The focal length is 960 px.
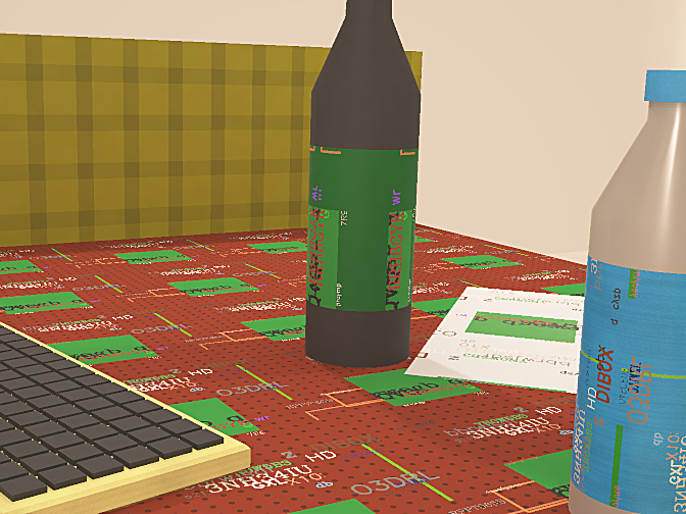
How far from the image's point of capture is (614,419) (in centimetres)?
41.8

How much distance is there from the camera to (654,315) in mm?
401

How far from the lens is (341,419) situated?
56.2 centimetres

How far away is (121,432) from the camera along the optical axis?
1.603 feet

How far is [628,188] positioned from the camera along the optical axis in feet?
1.341

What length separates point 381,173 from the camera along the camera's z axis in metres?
0.640

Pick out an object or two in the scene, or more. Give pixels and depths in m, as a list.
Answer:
- keyboard (26, 419): 0.497 m
- bottle (662, 314): 0.401 m

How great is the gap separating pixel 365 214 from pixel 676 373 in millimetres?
281

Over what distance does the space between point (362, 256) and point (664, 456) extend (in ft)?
0.922

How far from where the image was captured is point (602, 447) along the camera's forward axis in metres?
0.423

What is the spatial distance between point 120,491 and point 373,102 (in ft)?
1.017

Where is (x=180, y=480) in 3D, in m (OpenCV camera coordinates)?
(-0.078, 0.107, 0.456)

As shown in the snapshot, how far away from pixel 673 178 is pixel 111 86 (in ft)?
2.695

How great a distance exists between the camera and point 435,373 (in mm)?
656

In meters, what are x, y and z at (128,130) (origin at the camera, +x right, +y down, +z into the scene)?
(-0.251, -0.148, 1.116)
